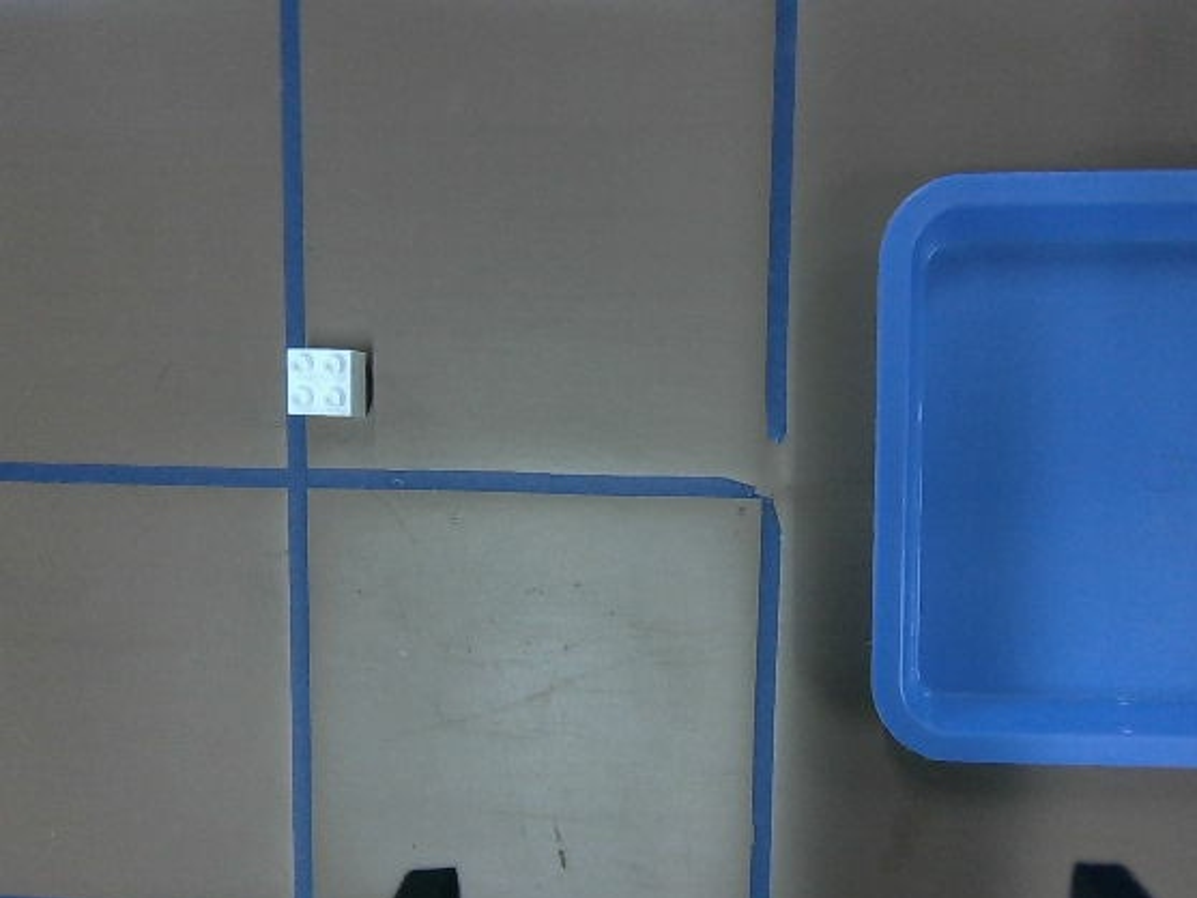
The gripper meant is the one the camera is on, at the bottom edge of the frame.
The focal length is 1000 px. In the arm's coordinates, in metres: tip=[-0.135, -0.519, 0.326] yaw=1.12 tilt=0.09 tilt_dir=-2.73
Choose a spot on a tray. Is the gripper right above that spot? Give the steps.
Tray: pixel (1125, 473)
Where the gripper would land: (769, 596)
Gap right in the image ≈ 0.170 m
Gap up in the image ≈ 0.057 m
Image right, in the arm's axes = (cos(yaw), sin(yaw)) = (cos(1.12), sin(1.12)) = (0.436, 0.900)
Image up, in the arm's axes = (-sin(yaw), cos(yaw)) = (-0.900, 0.436)
Move = gap right × image right + gap up × image up = 0.170 × (0.436, 0.900) + 0.057 × (-0.900, 0.436) = (0.023, 0.178) m
Target = tip + move = (-0.135, -0.519) + (0.023, 0.178) = (-0.112, -0.341) m
Distance to move = √(0.023² + 0.178²) = 0.179 m
Lined up (within 0.02 m)? 0.179 ≥ 0.02, so no
